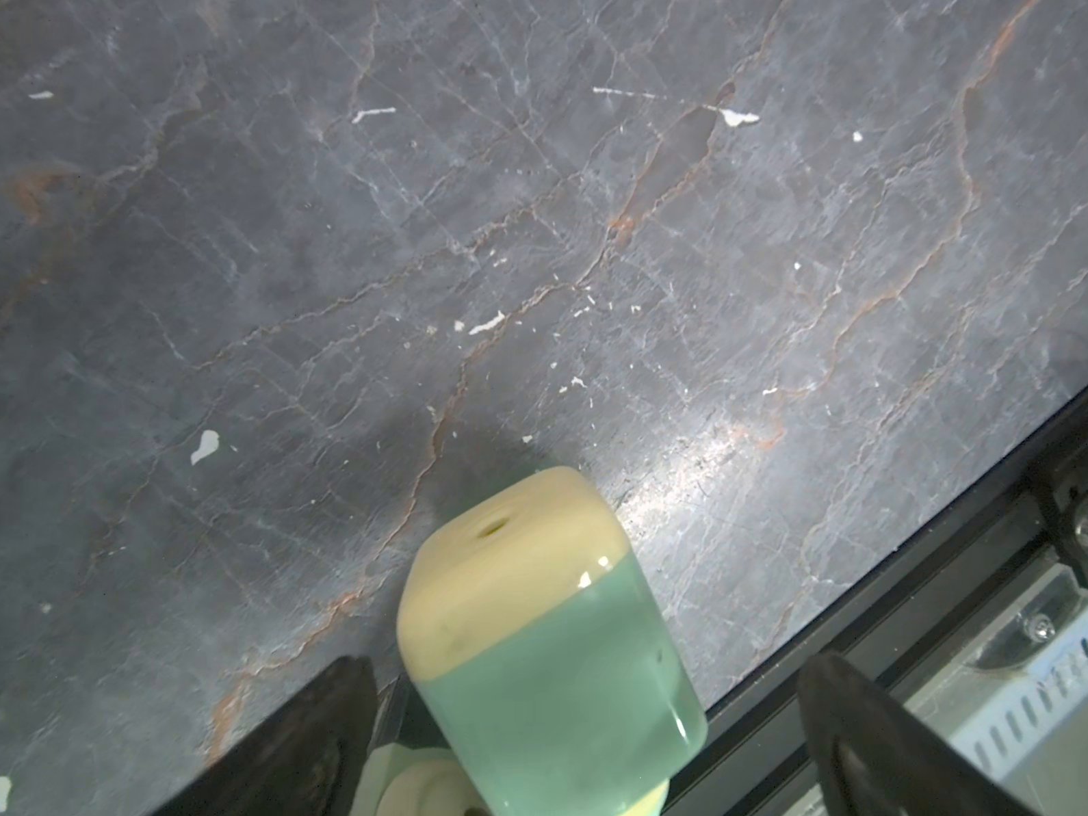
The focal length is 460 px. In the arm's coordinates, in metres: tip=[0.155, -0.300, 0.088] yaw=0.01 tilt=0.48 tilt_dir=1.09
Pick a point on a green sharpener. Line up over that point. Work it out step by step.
Green sharpener: at (544, 639)
Spot straight below the gripper: (582, 668)
Gap right in the picture ≈ -0.008 m
Gap up in the picture ≈ 0.007 m
Picture right, in the arm's axes = (cos(yaw), sin(yaw)) = (cos(0.01), sin(0.01)) = (1.000, 0.010)
Picture up, in the arm's axes = (-sin(yaw), cos(yaw)) = (-0.010, 1.000)
Move = gap right × picture right + gap up × picture up = -0.008 × (1.000, 0.010) + 0.007 × (-0.010, 1.000) = (-0.008, 0.007) m
Target = tip + move = (0.155, -0.300) + (-0.008, 0.007) = (0.147, -0.293) m
Length of the move = √((-0.008)² + 0.007²) = 0.011 m
Lined up before the move (within 0.02 m)? 0.011 < 0.02, so yes
